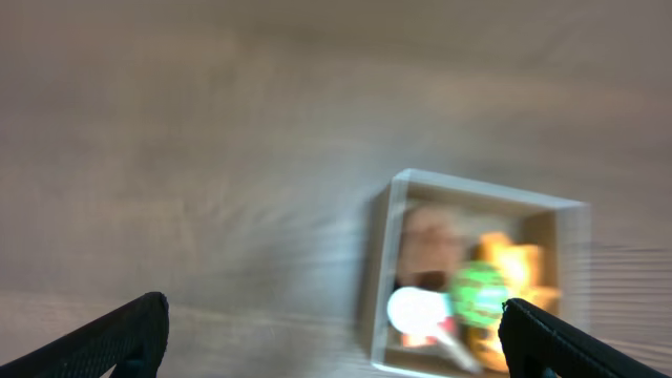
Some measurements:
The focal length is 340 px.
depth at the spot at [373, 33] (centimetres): 49.1
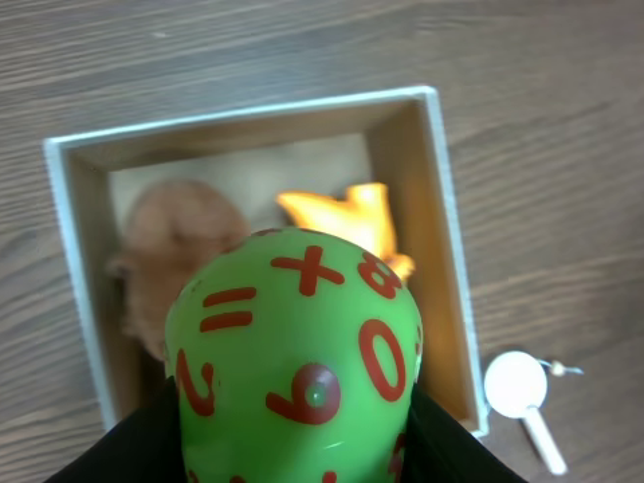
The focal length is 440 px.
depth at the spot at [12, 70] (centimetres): 26.8
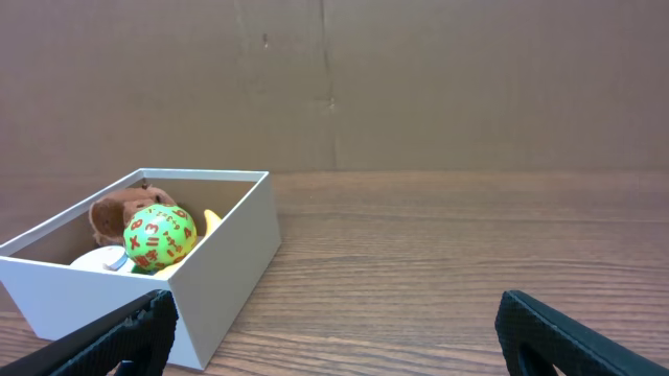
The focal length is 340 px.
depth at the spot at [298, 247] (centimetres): 43.8
